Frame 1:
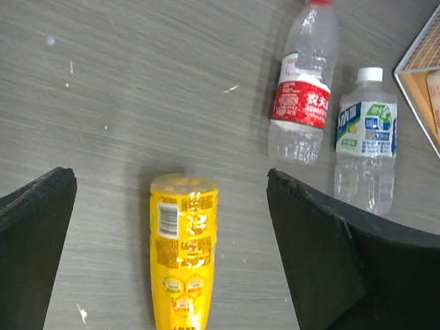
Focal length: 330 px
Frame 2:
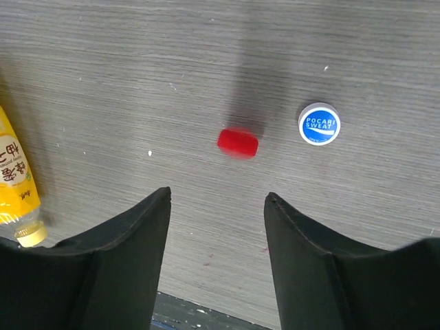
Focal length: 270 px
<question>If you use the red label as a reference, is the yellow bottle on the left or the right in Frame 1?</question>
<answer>Left</answer>
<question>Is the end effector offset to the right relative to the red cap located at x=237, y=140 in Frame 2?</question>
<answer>No</answer>
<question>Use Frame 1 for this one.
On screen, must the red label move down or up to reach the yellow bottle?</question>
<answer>Down</answer>
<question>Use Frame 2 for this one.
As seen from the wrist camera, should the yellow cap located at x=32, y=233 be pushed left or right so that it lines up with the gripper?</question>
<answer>Right</answer>
